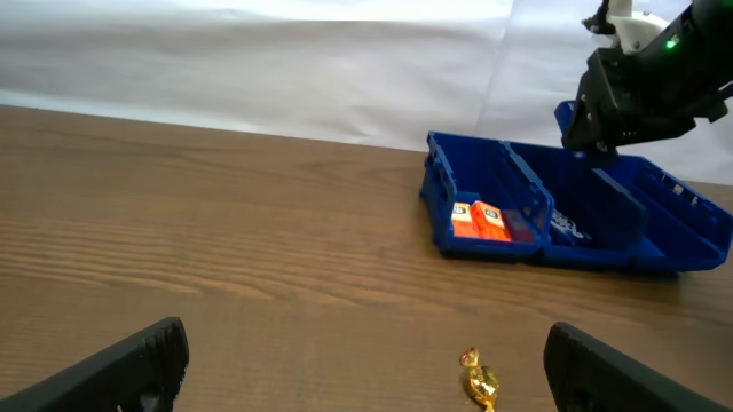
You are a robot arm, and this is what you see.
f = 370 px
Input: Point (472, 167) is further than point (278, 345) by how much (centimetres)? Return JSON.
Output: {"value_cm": 21.7}
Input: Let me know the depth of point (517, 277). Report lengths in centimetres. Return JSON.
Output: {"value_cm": 37.9}
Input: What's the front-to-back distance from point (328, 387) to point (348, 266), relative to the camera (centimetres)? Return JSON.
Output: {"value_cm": 10.5}
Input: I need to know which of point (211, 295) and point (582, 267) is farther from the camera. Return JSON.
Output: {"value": "point (582, 267)"}
